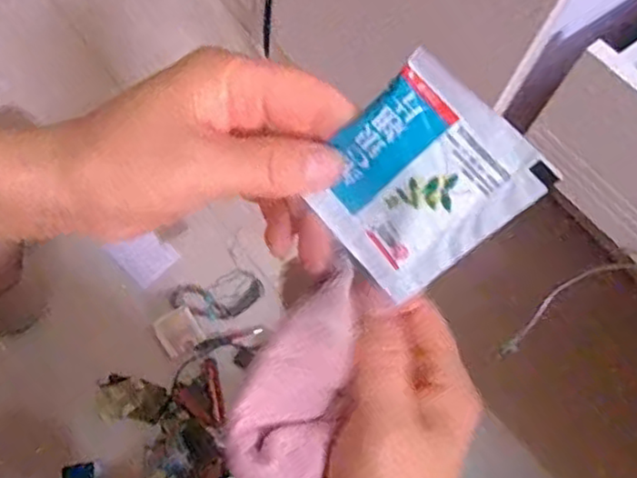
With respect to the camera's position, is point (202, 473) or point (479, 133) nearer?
point (479, 133)

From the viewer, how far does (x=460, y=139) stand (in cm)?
23.8

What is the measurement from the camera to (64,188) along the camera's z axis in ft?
0.768

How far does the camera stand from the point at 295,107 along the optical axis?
0.822ft

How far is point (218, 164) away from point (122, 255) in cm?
66.0

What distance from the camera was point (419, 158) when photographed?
241mm

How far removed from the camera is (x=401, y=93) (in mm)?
241

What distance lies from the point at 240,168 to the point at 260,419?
9.8 cm

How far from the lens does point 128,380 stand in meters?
0.794

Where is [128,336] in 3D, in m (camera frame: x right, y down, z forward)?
(-0.244, 0.126, 0.822)

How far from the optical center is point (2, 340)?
79.1 centimetres

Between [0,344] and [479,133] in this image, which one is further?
[0,344]

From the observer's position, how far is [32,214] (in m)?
0.249

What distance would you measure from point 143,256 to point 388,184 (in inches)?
26.04

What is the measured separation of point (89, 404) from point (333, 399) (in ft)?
1.987

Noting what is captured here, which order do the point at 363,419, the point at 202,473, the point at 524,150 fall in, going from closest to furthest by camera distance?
the point at 524,150 < the point at 363,419 < the point at 202,473

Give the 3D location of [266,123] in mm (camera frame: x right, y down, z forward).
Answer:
(-20, -44, 251)

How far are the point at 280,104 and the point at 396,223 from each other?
0.062 metres

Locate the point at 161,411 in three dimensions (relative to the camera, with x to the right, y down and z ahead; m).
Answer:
(-0.191, 0.209, 0.780)

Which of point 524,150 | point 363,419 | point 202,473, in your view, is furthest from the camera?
point 202,473

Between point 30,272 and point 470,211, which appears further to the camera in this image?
point 30,272

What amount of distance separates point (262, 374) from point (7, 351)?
657mm

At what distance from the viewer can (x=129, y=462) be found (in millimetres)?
755
